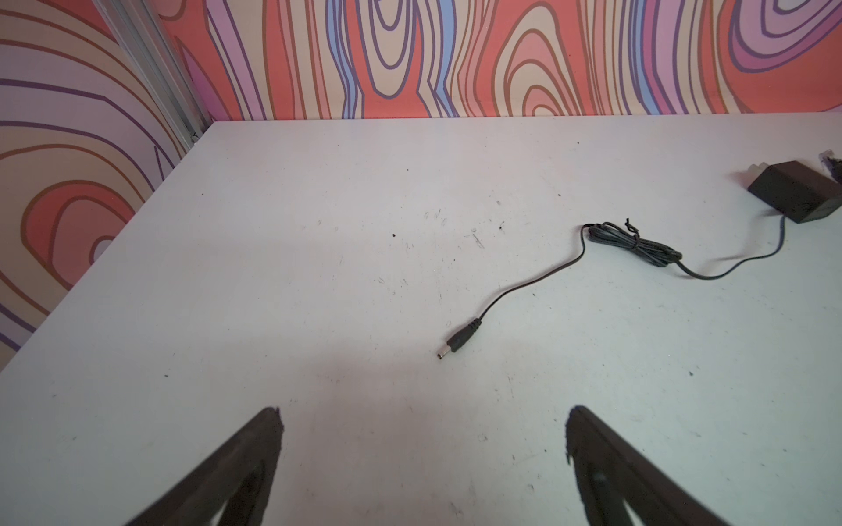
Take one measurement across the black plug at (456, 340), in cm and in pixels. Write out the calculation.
Actual size: about 3.6 cm
Endpoints: (439, 358), (479, 318)
Size in pixels = sqrt((479 - 439)^2 + (358 - 318)^2) = 57 px
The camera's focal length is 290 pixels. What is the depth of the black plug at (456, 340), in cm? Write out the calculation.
Distance = focal length * actual size / size in pixels = 290 * 3.6 / 57 = 18.3 cm
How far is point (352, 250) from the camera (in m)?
0.242
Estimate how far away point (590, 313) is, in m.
0.203
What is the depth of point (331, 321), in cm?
20.0
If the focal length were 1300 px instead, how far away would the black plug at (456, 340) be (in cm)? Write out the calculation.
Distance = focal length * actual size / size in pixels = 1300 * 3.6 / 57 = 82.1 cm
